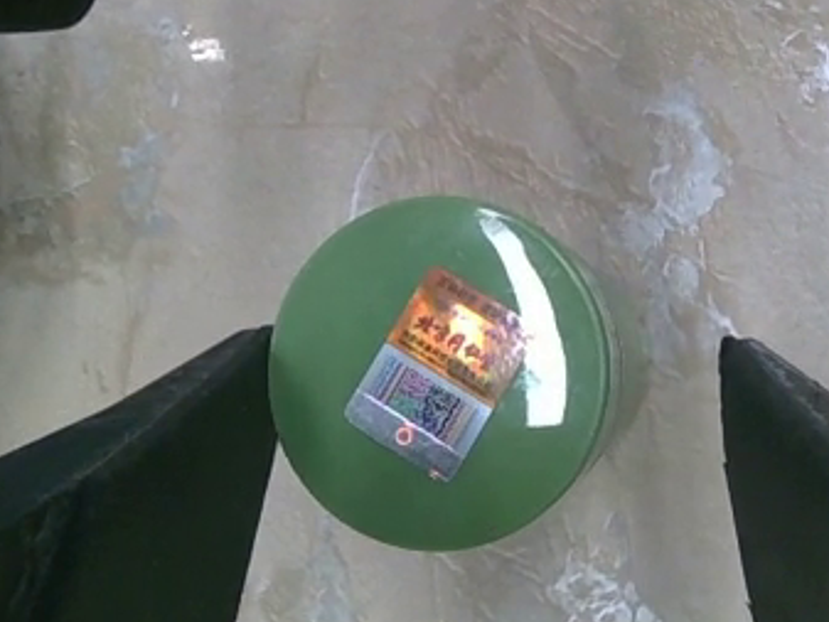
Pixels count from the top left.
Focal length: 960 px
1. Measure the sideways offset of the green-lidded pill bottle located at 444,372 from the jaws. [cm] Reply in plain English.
0.7 centimetres left to line up with the green-lidded pill bottle located at 444,372.
